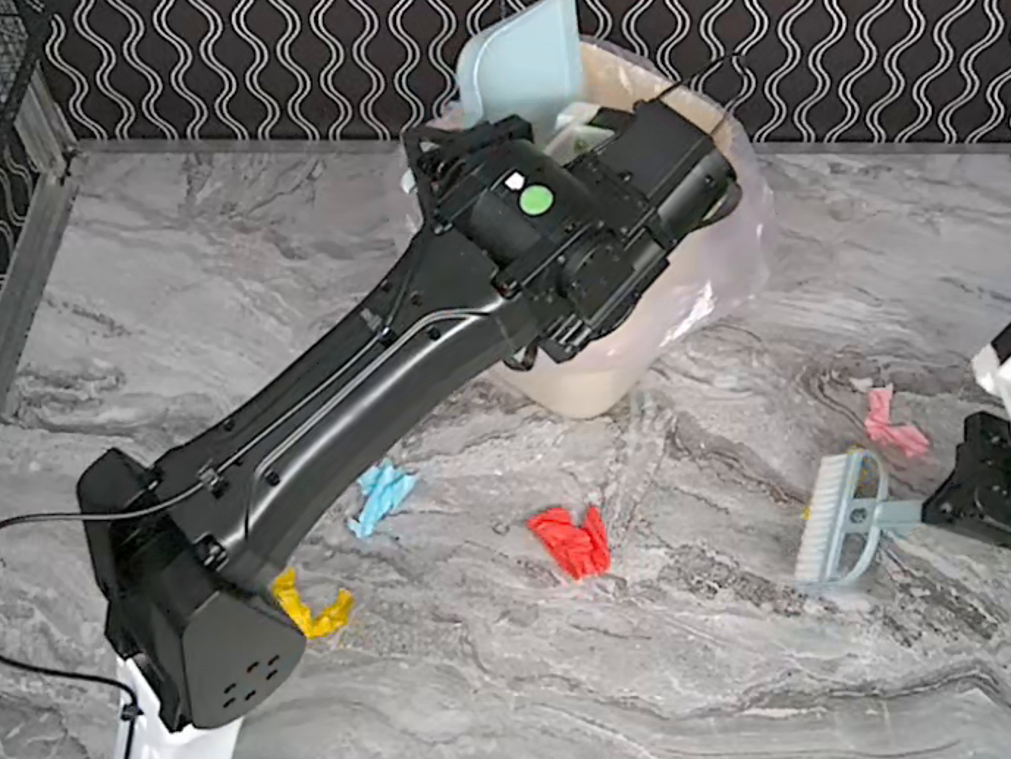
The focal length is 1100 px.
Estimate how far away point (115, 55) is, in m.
1.18
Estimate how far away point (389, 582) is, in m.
0.92
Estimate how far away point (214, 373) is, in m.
1.05
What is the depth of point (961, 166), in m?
1.21
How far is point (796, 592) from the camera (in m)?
0.91
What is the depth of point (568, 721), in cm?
84.5
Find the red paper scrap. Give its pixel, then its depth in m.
(580, 545), 0.911 m
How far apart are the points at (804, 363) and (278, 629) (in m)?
0.68
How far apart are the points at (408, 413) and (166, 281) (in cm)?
68.6
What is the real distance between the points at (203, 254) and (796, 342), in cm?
60.6
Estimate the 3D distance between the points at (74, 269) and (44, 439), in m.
0.21
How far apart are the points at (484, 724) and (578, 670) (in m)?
0.09
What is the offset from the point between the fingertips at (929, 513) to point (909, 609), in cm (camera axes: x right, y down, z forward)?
3.9, 11.3, 14.8
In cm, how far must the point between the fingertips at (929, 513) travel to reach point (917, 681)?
20.1
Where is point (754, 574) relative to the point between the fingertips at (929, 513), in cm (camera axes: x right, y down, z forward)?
-8.4, 9.0, 16.8
